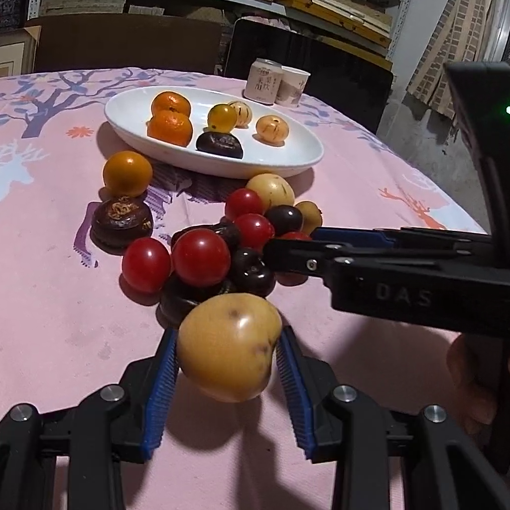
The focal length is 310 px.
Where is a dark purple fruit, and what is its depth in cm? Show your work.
Location: (250, 276)
Endpoints: (234, 285), (264, 264)
Apparent size = √((264 - 234)² + (285 - 264)²) = 37 px
True size ≈ 2.1 cm
Depth = focal length · true size / apparent size = 310 · 2.1 / 37 = 17.6 cm
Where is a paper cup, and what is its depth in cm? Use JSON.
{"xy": [294, 79], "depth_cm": 55.3}
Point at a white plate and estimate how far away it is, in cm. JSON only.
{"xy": [127, 111], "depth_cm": 33.0}
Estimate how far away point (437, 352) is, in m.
0.185
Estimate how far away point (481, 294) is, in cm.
7.6
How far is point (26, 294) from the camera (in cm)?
14.7
